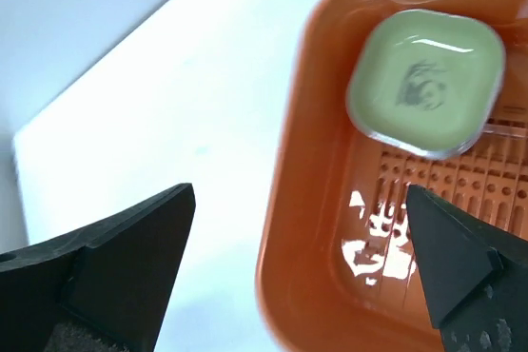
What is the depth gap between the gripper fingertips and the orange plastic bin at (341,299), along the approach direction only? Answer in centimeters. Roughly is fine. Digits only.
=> 7
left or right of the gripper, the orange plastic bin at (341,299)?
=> right
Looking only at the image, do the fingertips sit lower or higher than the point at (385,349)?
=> higher
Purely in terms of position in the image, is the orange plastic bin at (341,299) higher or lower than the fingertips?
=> lower
